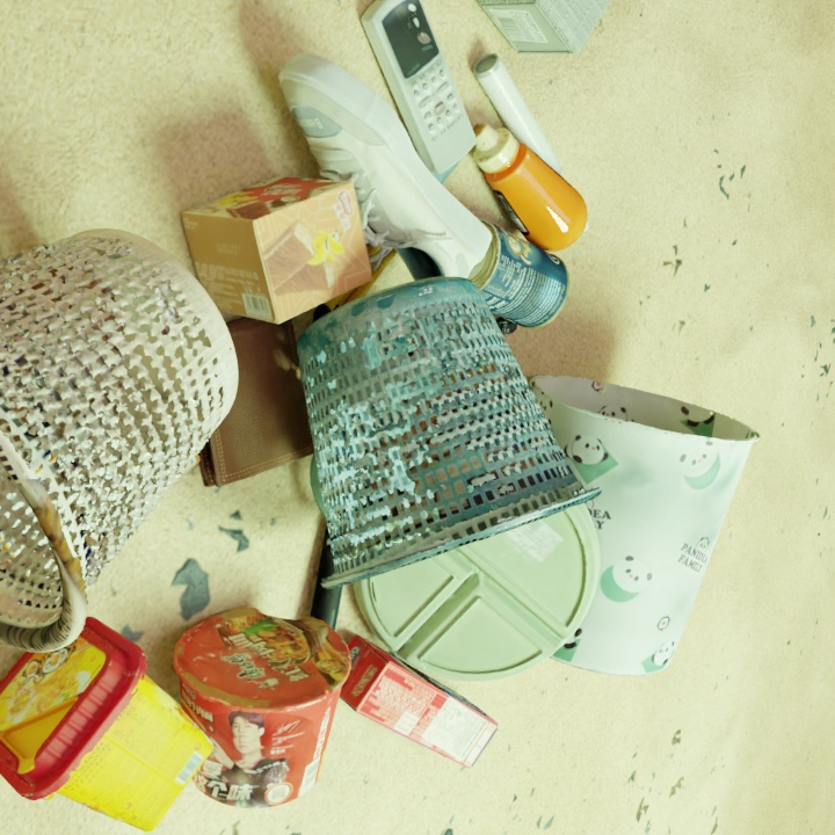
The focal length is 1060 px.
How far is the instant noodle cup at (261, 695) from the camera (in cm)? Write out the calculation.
Endpoints: (251, 607), (251, 808)
Physical size ≈ 15.9 cm
Apparent size = 808 - 607 = 201 px
Distance = focal length × physical size / apparent size = 1060 × 15.9 / 201 = 83.9 cm
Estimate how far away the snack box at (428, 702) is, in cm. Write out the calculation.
Endpoints: (347, 644), (494, 735)
Physical size ≈ 16.6 cm
Apparent size = √((494 - 347)² + (735 - 644)²) = 173 px
Distance = focal length × physical size / apparent size = 1060 × 16.6 / 173 = 101.7 cm
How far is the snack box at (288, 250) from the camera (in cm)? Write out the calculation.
Endpoints: (194, 274), (362, 224)
Physical size ≈ 12.9 cm
Apparent size = √((362 - 194)² + (274 - 224)²) = 175 px
Distance = focal length × physical size / apparent size = 1060 × 12.9 / 175 = 78.1 cm
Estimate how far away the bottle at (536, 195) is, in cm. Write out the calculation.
Endpoints: (476, 129), (585, 228)
Physical size ≈ 13.8 cm
Apparent size = √((585 - 476)² + (228 - 129)²) = 147 px
Distance = focal length × physical size / apparent size = 1060 × 13.8 / 147 = 99.5 cm
